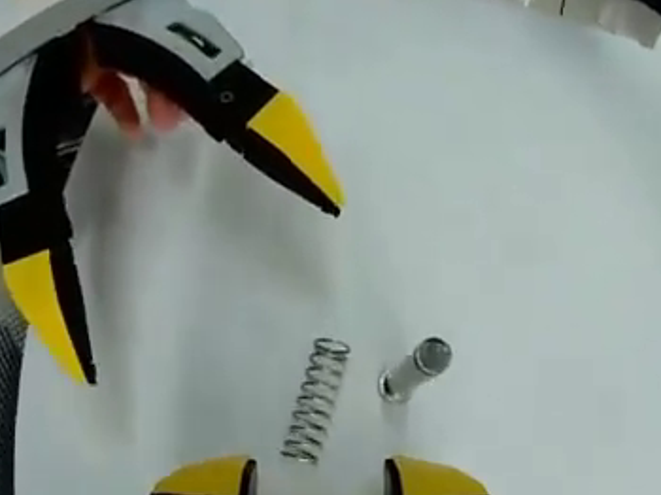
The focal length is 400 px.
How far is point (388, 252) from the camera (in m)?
0.194
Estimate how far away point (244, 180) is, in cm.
21.2
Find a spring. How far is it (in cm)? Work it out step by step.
Pixel: (305, 437)
Endpoints: (298, 460), (335, 341)
Size in the image = sqrt((335 - 298)^2 + (460 - 341)^2) = 125 px
Actual size: about 5.4 cm
Depth = focal length * actual size / size in the image = 400 * 5.4 / 125 = 17.3 cm
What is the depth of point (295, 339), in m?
0.176
